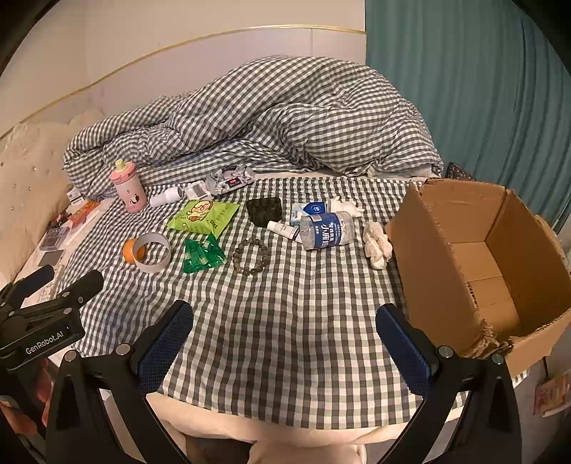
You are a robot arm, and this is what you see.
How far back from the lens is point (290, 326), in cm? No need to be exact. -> Its depth is about 30 cm.
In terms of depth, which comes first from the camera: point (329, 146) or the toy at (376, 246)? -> I'd say the toy at (376, 246).
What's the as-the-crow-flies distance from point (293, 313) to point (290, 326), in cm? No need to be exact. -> The distance is about 2 cm.
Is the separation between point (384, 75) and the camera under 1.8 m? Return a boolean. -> true
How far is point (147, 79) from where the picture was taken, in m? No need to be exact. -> Looks like 0.99 m.
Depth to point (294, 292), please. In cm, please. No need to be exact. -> Maybe 34 cm.
